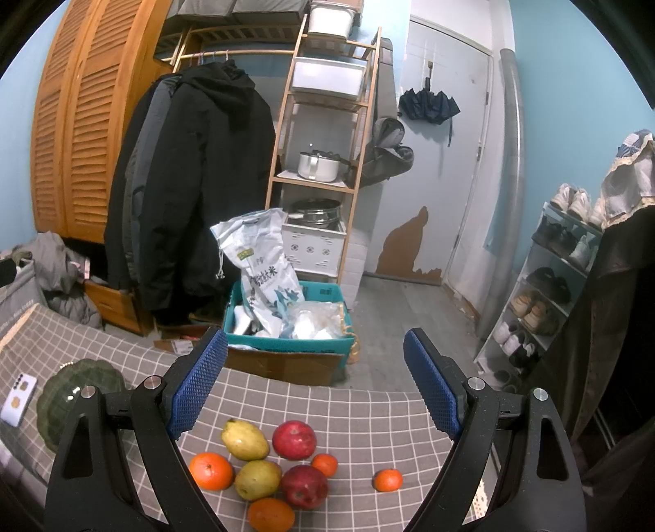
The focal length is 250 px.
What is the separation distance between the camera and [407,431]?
0.388 m

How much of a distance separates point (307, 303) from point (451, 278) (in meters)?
1.532

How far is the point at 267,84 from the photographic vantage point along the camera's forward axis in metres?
0.894

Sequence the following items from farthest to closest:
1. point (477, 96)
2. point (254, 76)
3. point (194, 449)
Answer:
point (477, 96) → point (254, 76) → point (194, 449)

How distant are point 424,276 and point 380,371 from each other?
1062 millimetres

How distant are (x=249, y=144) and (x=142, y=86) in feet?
1.534

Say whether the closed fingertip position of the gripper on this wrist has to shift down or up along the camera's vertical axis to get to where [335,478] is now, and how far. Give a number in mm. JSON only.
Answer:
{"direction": "down", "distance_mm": 314}

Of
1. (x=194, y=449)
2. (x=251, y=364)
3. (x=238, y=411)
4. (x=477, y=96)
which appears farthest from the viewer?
(x=477, y=96)

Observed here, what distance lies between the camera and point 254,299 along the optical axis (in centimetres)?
68.1

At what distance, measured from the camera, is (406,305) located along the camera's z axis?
1540 mm

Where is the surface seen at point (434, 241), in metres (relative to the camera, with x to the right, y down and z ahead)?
(0.862, -0.171, 1.713)

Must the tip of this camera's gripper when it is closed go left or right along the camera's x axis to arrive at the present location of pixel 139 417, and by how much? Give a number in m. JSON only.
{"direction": "left", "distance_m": 0.054}

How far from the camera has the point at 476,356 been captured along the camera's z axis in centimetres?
108.3

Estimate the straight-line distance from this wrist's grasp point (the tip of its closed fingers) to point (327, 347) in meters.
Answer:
0.543

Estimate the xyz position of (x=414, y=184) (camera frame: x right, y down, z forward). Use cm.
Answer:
(65.4, -53.7, 153.6)

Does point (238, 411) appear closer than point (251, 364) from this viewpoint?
Yes

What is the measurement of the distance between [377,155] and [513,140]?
1.058m

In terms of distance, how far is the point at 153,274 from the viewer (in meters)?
0.609

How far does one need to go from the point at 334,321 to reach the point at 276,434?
362 millimetres

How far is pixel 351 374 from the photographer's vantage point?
972 millimetres

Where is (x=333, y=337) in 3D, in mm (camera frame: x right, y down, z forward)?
(45, 194, 661)

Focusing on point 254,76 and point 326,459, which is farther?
point 254,76

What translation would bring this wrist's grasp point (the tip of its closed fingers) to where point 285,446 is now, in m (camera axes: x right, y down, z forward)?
(-0.049, 0.240, 0.182)

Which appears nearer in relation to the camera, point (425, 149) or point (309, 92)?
point (309, 92)

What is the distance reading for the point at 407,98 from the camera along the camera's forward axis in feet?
4.046

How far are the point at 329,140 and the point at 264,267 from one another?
652 millimetres

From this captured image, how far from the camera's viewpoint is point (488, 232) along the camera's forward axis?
1427mm
